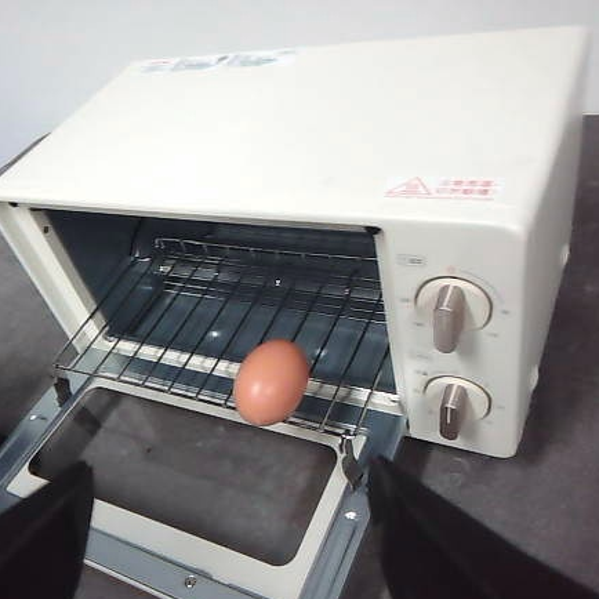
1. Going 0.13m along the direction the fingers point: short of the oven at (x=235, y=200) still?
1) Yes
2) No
1
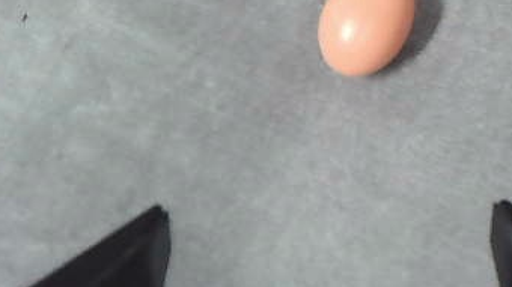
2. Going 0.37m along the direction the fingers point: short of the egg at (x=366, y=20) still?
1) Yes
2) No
2
